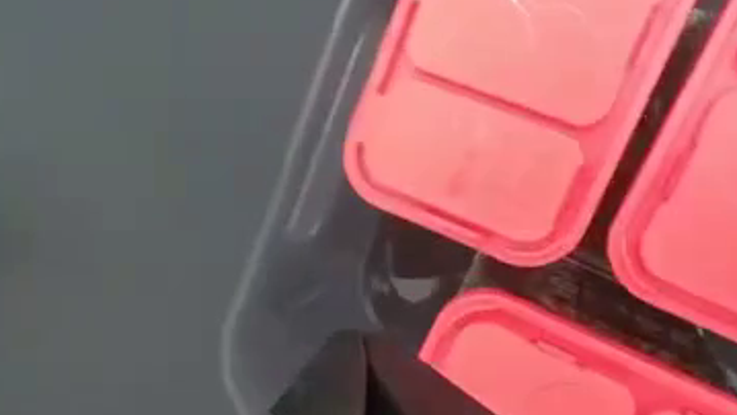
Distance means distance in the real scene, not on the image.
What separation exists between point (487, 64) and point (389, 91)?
0.019 m

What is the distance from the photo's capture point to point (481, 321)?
128mm

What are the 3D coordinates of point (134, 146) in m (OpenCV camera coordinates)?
(-0.088, -0.023, 0.243)

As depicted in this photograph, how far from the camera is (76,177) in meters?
0.251

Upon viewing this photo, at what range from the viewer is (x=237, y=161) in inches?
9.16

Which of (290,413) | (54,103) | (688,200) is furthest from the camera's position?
(54,103)

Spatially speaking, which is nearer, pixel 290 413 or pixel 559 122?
pixel 290 413

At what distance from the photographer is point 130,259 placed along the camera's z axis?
9.74 inches

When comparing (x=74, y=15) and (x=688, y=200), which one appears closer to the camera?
(x=688, y=200)

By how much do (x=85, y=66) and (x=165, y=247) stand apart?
7.5cm

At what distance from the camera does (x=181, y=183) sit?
0.239 metres

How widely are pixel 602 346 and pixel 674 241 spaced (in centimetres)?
2.2

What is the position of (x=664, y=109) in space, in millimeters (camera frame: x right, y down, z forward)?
(50, -17, 121)

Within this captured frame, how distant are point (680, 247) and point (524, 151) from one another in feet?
0.101

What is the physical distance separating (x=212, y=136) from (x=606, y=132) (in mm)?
150

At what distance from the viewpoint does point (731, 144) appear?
4.53 inches

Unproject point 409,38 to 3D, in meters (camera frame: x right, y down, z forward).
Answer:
(0.007, -0.032, 0.128)

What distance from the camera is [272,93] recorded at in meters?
0.227

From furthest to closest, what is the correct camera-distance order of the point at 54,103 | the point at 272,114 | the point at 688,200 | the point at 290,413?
the point at 54,103
the point at 272,114
the point at 688,200
the point at 290,413

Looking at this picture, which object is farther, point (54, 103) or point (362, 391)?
point (54, 103)

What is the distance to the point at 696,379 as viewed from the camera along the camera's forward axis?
12.4cm

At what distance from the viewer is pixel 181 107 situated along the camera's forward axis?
236 mm
